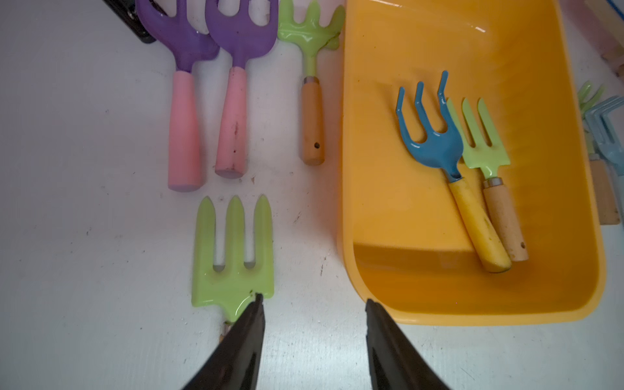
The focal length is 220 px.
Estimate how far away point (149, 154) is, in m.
0.21
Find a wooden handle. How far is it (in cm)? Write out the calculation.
Pixel: (313, 137)
Endpoints: (313, 76), (313, 165)
Size in pixels = 165 - 76 = 89 px
Actual size: about 9.0 cm
Depth = focal length * actual size / size in pixels = 220 * 9.0 / 89 = 22.2 cm
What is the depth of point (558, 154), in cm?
23.3
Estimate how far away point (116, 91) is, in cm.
21.1
